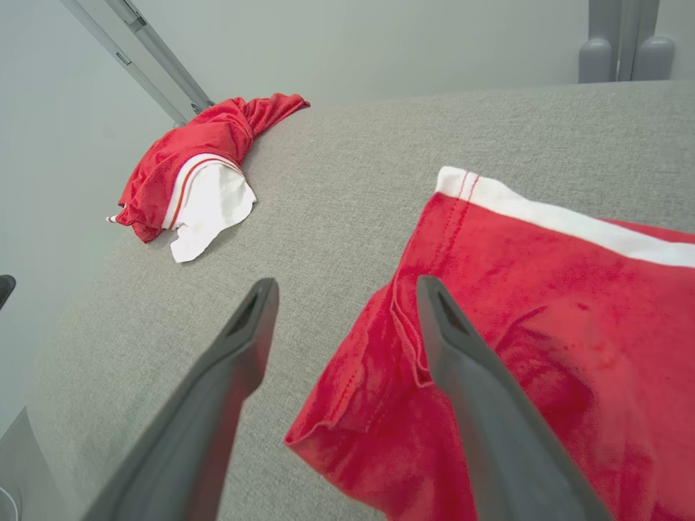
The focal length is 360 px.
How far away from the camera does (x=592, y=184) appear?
215mm

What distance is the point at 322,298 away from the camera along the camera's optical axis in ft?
0.83

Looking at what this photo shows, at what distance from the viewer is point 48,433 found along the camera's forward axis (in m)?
0.35

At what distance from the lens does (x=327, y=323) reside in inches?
9.41

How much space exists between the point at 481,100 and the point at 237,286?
26.7 cm

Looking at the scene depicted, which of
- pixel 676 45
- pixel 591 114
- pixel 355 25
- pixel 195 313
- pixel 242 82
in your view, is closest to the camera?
pixel 591 114

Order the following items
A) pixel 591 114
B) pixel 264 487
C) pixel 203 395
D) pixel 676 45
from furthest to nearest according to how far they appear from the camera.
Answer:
pixel 676 45, pixel 591 114, pixel 264 487, pixel 203 395

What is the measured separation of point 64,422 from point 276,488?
28.2 centimetres

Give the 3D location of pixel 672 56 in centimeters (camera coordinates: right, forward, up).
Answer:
(41.3, 44.5, 25.9)

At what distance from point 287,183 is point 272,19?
0.56 metres

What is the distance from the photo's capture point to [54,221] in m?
0.86

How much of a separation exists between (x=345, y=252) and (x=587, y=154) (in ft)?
0.56

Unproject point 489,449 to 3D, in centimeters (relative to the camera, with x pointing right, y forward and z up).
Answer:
(2.5, 6.2, -3.3)

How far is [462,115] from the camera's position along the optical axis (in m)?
0.31

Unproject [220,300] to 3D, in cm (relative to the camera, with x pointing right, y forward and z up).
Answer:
(-10.9, 30.2, -3.4)

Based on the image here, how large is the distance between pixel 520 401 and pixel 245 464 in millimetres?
201

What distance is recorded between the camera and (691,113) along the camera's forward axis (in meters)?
0.22

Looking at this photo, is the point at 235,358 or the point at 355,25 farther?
the point at 355,25

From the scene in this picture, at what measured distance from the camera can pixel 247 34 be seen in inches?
31.01

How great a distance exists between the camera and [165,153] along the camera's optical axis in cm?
40.8

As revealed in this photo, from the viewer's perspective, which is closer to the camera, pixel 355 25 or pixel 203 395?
pixel 203 395

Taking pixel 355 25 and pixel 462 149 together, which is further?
pixel 355 25

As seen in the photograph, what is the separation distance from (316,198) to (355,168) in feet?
0.15
